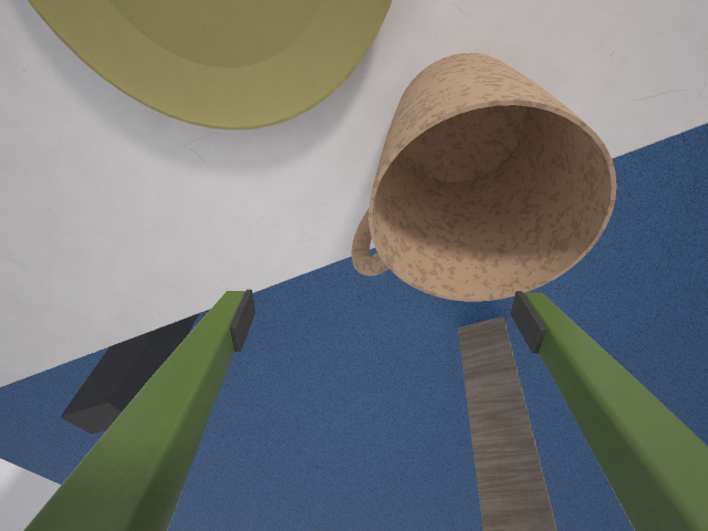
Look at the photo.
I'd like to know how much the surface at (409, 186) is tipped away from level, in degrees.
84°
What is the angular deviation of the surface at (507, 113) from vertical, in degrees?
90°
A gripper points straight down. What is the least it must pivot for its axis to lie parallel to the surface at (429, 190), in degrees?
6°
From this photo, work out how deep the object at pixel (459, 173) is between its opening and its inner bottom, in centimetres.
9.4 centimetres
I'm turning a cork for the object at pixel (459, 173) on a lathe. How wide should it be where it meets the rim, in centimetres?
8.6 centimetres
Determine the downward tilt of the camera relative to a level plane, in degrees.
49°
